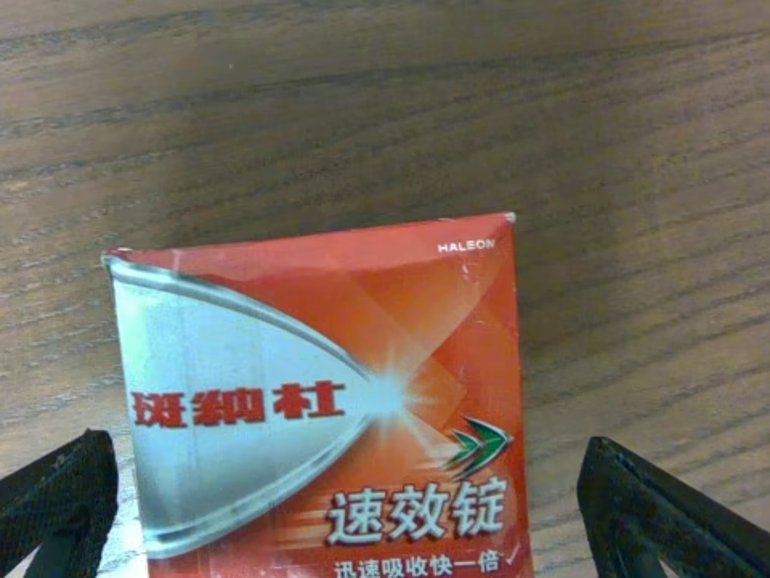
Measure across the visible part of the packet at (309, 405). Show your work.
True size ≈ 6.3 cm
Endpoints: (128, 415), (519, 395)
Size in pixels = √((519 − 128)² + (415 − 395)²) = 392 px
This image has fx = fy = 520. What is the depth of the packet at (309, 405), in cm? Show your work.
Depth = focal length × true size ÷ size in pixels = 520 × 6.3 ÷ 392 = 8.4 cm
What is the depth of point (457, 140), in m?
0.116
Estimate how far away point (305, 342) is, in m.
0.082
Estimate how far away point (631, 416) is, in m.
0.121
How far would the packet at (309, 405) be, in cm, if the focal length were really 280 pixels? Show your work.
Depth = focal length × true size ÷ size in pixels = 280 × 6.3 ÷ 392 = 4.5 cm
